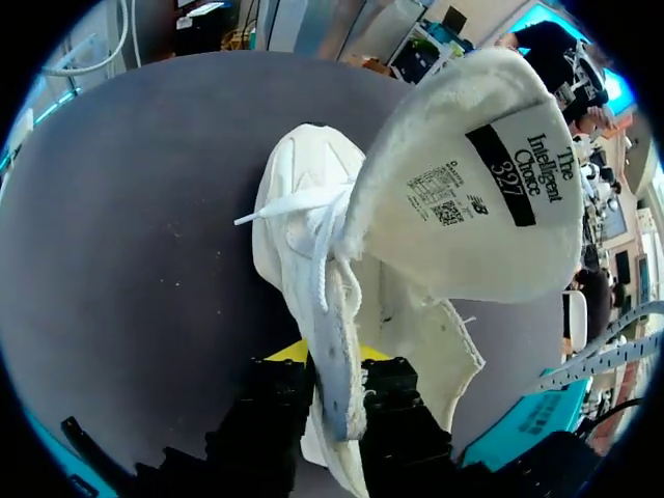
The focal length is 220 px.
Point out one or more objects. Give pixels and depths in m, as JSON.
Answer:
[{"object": "shoe", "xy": [302, 198], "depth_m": 0.098}]

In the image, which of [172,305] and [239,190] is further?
[239,190]

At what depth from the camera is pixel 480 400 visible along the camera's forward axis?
7.72 inches

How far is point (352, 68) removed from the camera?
0.28m

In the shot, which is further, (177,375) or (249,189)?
(249,189)

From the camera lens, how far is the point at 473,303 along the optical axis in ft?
0.74

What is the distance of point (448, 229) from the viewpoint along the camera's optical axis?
0.216 ft

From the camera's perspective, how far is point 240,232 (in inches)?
6.54

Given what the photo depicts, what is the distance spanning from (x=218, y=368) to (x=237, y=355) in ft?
0.07

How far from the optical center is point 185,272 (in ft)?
0.47

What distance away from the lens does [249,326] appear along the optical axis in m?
0.15

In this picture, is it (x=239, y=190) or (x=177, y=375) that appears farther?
(x=239, y=190)

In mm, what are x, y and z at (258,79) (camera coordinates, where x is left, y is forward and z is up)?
(96, 216, 237)

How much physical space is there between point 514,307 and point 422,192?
35.1 centimetres

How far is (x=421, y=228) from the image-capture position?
7.1cm

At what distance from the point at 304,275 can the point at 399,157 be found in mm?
64

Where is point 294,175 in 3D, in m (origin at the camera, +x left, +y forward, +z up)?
(0.020, 0.114, 0.043)
